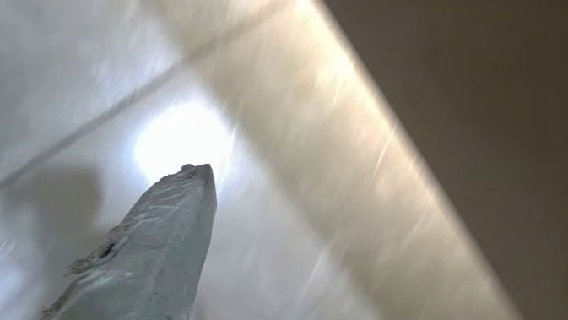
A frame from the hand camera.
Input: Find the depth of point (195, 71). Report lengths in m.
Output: 0.597 metres
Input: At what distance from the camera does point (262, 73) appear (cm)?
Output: 61.3 centimetres
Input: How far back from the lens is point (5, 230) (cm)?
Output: 55.0 centimetres
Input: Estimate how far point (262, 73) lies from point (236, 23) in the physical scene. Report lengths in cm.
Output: 5.8 centimetres
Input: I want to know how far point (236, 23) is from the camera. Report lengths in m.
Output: 0.609 metres
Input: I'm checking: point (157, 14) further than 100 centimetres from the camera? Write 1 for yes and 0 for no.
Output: 0
